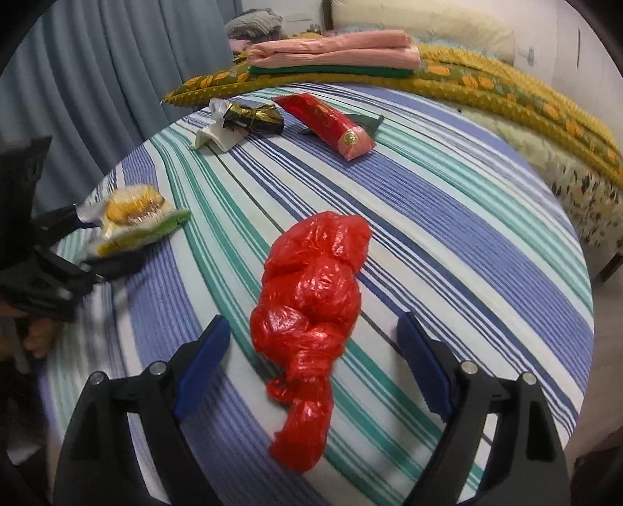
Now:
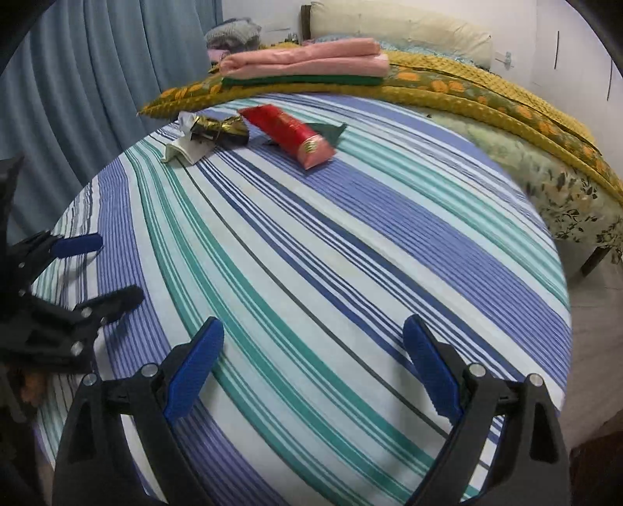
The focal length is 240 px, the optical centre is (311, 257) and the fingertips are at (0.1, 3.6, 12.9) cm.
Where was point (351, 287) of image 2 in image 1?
[397, 282]
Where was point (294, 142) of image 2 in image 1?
[334, 132]
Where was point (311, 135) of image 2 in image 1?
[352, 126]
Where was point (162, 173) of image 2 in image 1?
[193, 160]
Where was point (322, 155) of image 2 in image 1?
[363, 147]
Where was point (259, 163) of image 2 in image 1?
[296, 152]
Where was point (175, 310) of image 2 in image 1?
[211, 298]
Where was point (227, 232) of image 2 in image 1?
[266, 221]
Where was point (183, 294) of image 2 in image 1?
[220, 282]
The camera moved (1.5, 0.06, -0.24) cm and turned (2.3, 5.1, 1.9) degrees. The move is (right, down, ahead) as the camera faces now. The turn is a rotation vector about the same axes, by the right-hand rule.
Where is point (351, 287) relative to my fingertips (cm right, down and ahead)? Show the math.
In image 1: (397, 282)
Lens distortion: too large to triangulate
Depth by eye ≈ 13.8 cm
Right of the camera = (x − centre x) × depth / focal length = (351 − 311) × 13.8 / 240 = 2.3 cm
Down from the camera = (y − centre y) × depth / focal length = (287 − 257) × 13.8 / 240 = 1.7 cm
Offset = (right, down, depth) − fingertips = (2.3, 1.7, 13.8) − (0.1, 3.6, 12.9) = (2.2, -1.9, 0.9) cm
Would the fingertips close on that exact spot? maybe
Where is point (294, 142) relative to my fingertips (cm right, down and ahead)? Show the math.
In image 1: (334, 132)
Lens distortion: too large to triangulate
Depth by eye ≈ 20.8 cm
Right of the camera ≈ -1.6 cm
Down from the camera ≈ -10.9 cm
Offset = (right, down, depth) − fingertips = (-1.6, -10.9, 20.8) − (0.1, 3.6, 12.9) = (-1.7, -14.5, 7.9) cm
Would the fingertips close on that exact spot? no
